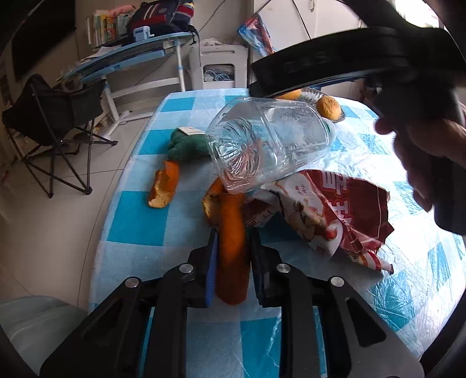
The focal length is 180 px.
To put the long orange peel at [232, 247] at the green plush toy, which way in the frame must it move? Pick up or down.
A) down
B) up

B

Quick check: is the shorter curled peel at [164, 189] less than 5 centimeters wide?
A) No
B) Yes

B

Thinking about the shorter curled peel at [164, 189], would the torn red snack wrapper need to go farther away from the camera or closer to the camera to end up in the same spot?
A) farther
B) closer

A

